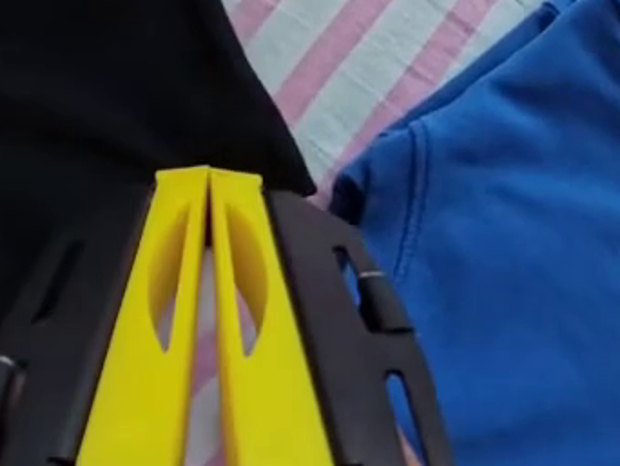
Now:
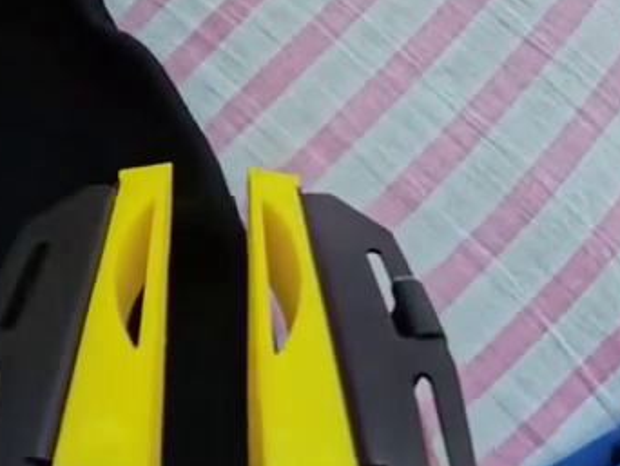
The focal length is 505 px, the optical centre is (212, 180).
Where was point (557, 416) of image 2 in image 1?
[478, 7]
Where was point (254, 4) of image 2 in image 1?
out of view
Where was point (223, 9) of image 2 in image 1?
out of view
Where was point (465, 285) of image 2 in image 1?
out of view
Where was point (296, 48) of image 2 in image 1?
out of view
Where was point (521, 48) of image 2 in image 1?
out of view
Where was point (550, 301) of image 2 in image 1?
out of view
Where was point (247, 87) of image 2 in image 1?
out of view
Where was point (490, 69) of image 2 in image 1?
out of view
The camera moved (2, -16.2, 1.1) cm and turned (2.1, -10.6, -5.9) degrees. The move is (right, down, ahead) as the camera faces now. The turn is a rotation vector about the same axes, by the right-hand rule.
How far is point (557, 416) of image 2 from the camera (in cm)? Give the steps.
Same point in image 1: (478, 7)
Lens distortion: too large to triangulate
Estimated depth ~ 17.8 cm
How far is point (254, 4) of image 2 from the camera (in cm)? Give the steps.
Same point in image 1: out of view, so can't triangulate
Estimated depth ~ 23.8 cm
